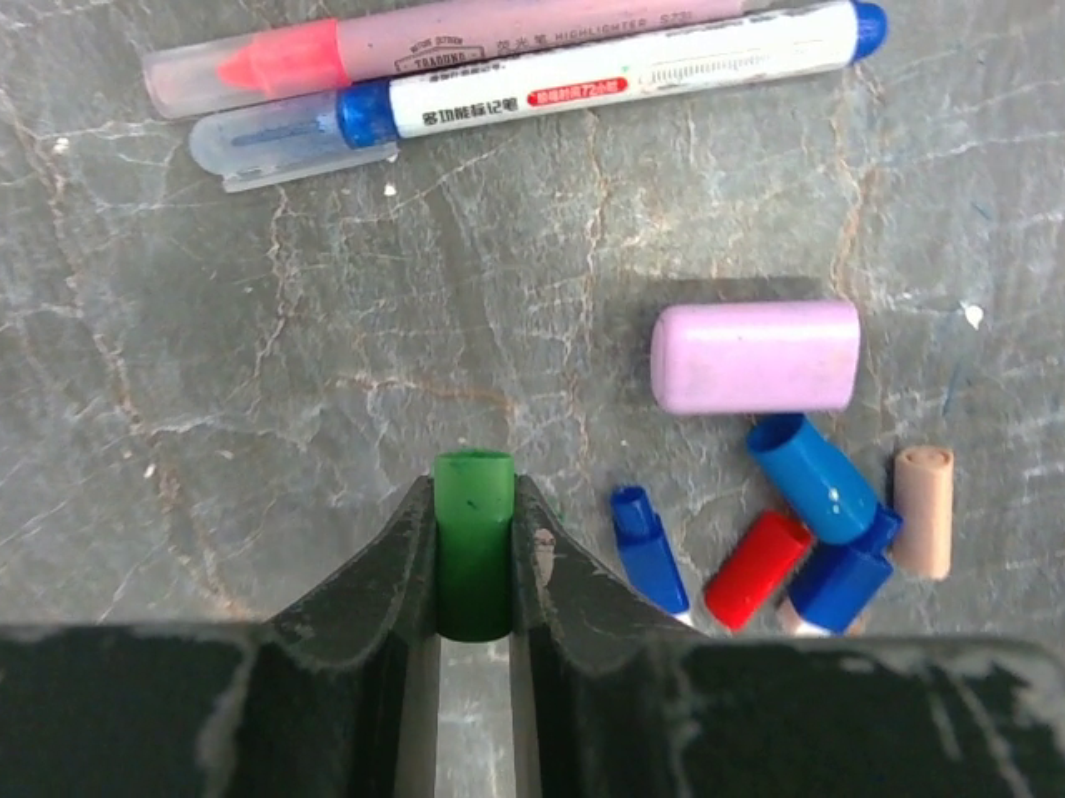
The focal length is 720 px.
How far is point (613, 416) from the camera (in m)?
0.172
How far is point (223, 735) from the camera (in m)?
0.032
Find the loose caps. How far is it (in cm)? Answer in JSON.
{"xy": [759, 569], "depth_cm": 17.7}
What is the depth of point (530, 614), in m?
0.081
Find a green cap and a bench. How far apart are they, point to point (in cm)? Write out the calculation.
Green cap: pixel (475, 547), depth ≈ 11.2 cm
Bench: pixel (19, 333), depth ≈ 17.2 cm
Gap across the image ≈ 11.7 cm
Depth gap = 17.2 − 11.2 = 6.0 cm
Straight-line distance = √(gap across the image² + depth gap²) = √(11.7² + 6.0²) = 13.1 cm
